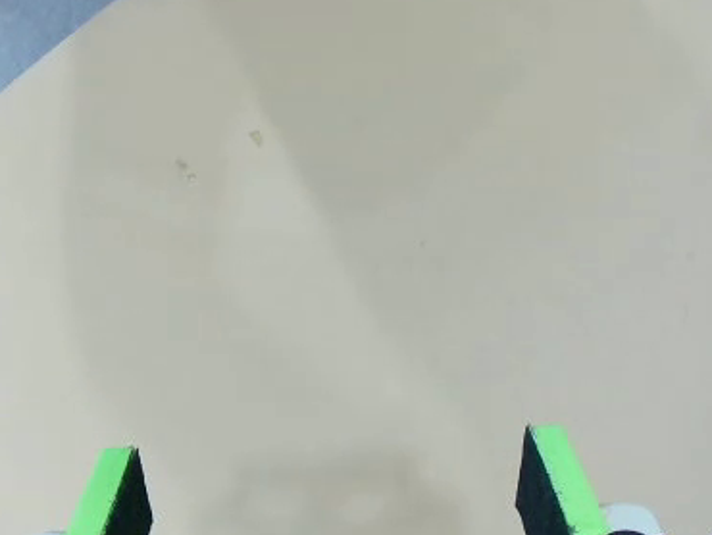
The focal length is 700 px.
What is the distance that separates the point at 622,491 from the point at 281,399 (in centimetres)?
22.5

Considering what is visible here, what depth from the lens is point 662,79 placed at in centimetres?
44.2

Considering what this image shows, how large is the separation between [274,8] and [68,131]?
0.188 metres

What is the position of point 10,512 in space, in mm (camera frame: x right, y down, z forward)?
(-250, 188, 451)

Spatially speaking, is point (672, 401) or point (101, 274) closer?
point (672, 401)

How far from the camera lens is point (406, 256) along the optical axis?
1.465ft

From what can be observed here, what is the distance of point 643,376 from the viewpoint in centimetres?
40.9

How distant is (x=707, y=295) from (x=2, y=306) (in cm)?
50.1

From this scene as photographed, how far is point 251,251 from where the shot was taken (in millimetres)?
463

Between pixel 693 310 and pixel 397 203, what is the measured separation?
0.207 m

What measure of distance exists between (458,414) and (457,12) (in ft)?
0.906

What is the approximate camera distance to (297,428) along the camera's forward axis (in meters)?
0.435

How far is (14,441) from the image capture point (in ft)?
1.513

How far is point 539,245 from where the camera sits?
435 mm

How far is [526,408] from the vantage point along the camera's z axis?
1.368ft

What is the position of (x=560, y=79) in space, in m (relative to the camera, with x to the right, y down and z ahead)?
(0.143, -0.126, 0.453)

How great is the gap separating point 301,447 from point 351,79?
0.251 m

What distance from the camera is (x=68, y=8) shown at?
157.9 cm

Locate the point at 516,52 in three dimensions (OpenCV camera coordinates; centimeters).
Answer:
(11.5, -14.7, 46.1)
